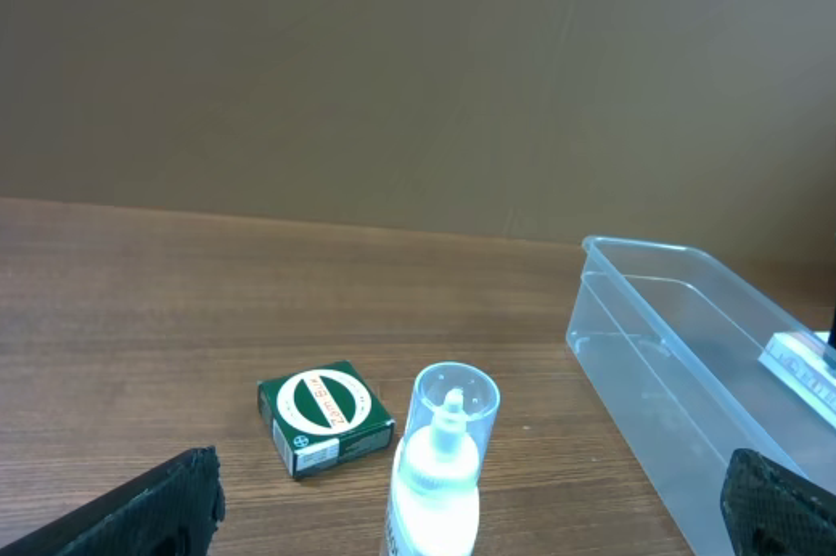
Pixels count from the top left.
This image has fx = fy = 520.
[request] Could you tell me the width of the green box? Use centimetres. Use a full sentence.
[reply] A grasp on the green box requires a jaw opening of about 6.4cm.
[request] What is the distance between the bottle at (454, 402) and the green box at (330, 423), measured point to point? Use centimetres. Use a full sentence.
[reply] A straight line from the bottle at (454, 402) to the green box at (330, 423) would be 15.7cm long.
